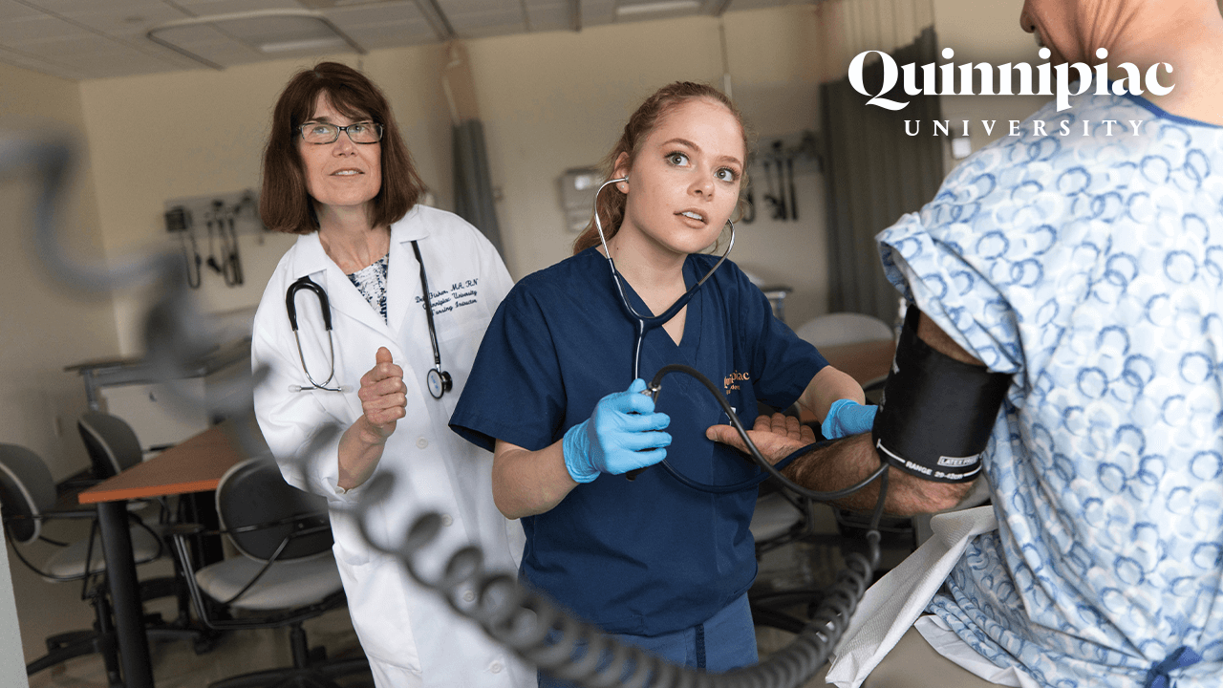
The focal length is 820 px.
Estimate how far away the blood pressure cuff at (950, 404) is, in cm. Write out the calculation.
Endpoints: (919, 312), (875, 447)
Real size: about 12.8 cm
Size in pixels = sqrt((919 - 875)^2 + (447 - 312)^2) = 142 px
Depth = focal length * real size / size in pixels = 820 * 12.8 / 142 = 73.9 cm
